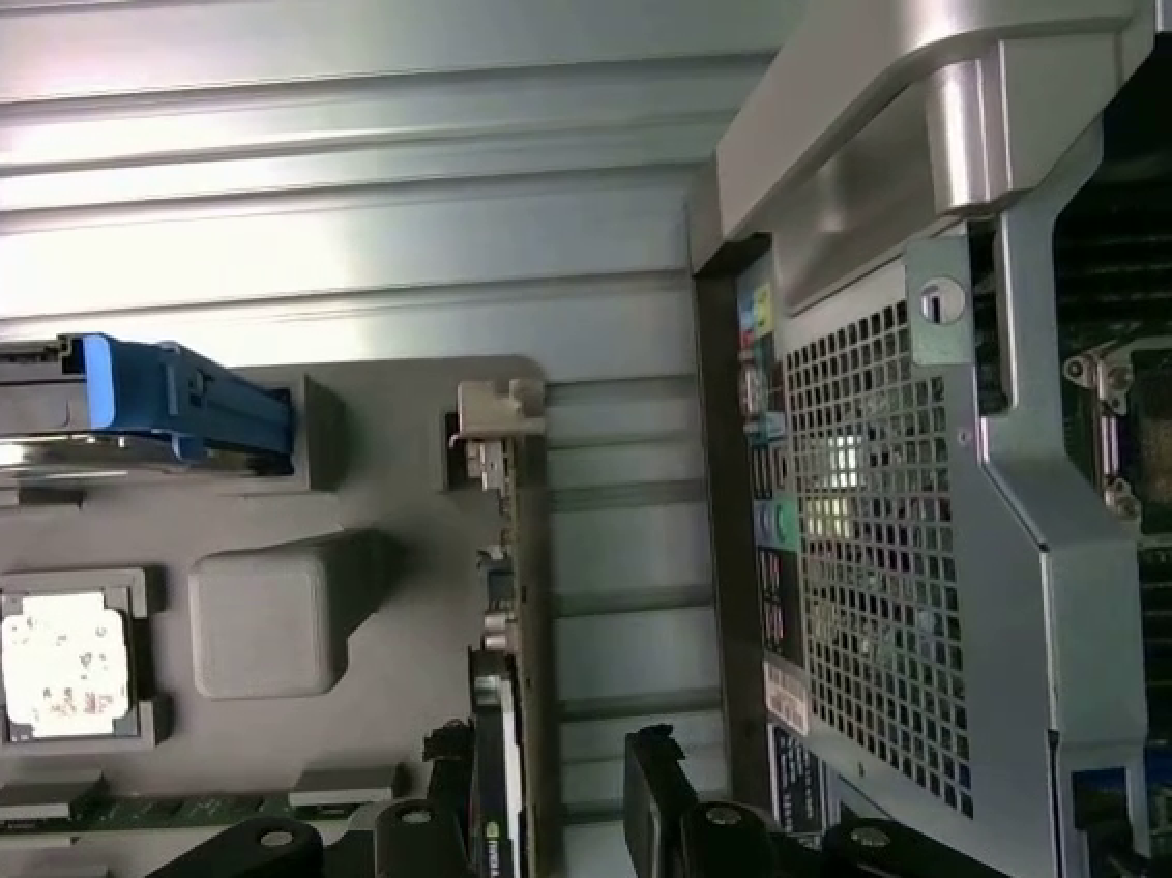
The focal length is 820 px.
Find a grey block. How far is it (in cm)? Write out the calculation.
Position in the image: (276, 611)
Edges: (285, 545), (295, 696)
Apparent size = sqrt((295 - 285)^2 + (696 - 545)^2) = 151 px
Physical size: about 3.0 cm
Depth = focal length * physical size / apparent size = 820 * 3.0 / 151 = 16.3 cm
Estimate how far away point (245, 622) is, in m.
0.16
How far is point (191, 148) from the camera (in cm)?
30.2
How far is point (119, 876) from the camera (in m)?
0.30
